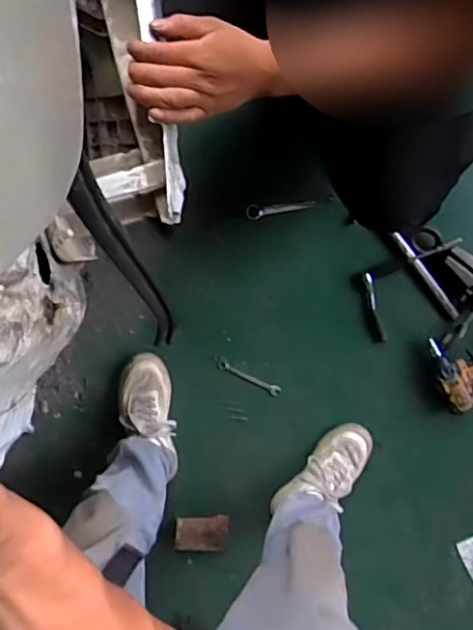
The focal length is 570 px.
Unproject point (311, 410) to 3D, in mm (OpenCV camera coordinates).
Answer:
(155, 198, 1180)

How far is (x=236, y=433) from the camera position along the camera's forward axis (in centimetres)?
121.1

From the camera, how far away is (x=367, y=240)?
3.853 ft

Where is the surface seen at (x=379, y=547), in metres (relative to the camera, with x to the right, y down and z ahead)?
(0.327, 0.531, 1.294)

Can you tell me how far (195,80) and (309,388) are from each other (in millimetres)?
721

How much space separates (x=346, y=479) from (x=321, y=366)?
0.23m

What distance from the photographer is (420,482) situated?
1.22 m

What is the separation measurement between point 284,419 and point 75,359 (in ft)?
1.46

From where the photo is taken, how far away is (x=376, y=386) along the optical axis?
1180 millimetres

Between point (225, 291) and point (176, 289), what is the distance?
0.10 meters

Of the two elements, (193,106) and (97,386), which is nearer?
(193,106)

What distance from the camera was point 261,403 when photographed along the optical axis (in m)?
1.19

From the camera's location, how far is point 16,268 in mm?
498

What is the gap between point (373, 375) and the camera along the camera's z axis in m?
1.18

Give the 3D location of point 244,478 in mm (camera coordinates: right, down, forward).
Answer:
(18, 343, 1204)

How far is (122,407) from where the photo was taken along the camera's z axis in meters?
1.13

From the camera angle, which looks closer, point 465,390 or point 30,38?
point 30,38

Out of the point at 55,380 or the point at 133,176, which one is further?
the point at 55,380

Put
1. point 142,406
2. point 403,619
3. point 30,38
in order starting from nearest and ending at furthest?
point 30,38 < point 142,406 < point 403,619

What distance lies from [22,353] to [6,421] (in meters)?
0.14

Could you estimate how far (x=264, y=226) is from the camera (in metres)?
1.17

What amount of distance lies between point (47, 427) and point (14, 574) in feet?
3.14

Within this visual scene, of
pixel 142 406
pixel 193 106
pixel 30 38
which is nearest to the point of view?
pixel 30 38
